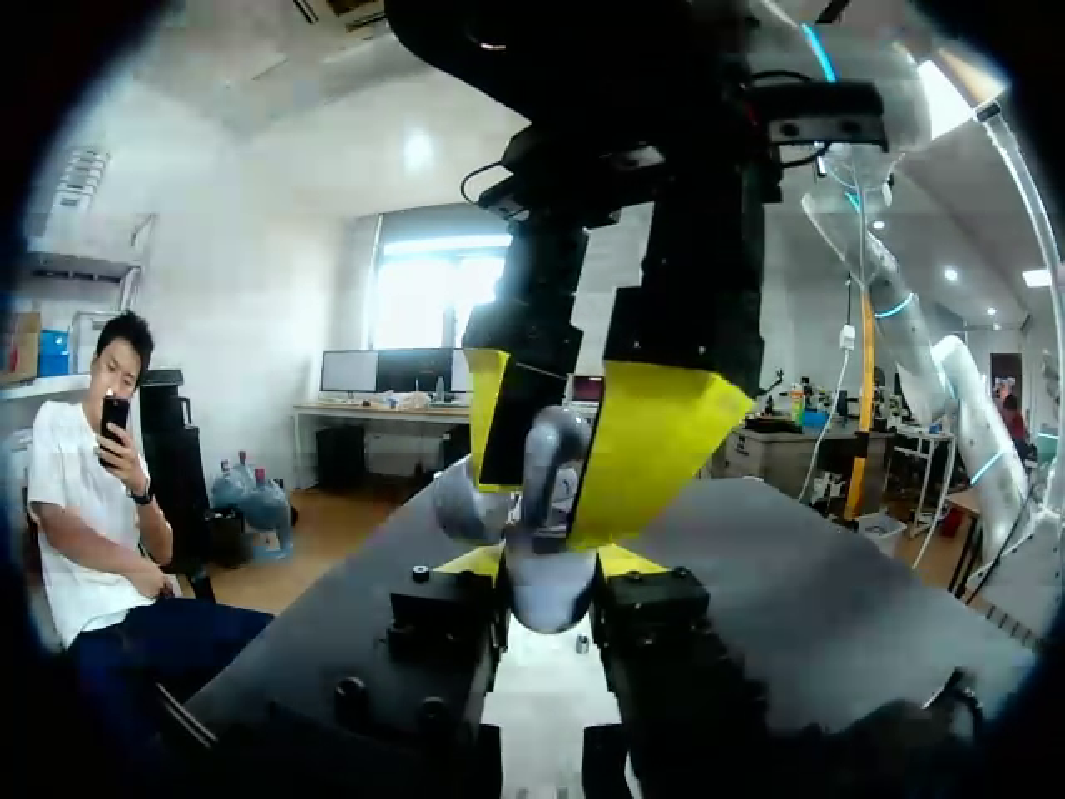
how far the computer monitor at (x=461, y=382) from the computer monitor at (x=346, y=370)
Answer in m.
0.981 metres
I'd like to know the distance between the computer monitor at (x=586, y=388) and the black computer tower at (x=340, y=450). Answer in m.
2.124 metres
